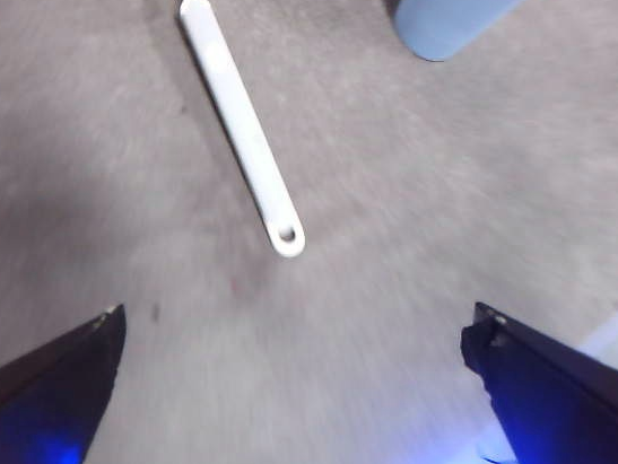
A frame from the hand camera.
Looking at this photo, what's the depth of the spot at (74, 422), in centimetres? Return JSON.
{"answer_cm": 10.6}
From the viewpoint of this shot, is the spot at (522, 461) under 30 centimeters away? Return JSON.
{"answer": true}
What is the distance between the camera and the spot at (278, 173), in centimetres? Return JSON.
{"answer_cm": 29.7}
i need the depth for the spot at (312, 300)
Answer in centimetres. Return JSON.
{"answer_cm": 29.0}
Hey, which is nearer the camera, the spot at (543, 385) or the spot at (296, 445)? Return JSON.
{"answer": "spot at (543, 385)"}
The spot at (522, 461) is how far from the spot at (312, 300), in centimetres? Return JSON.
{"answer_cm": 18.4}
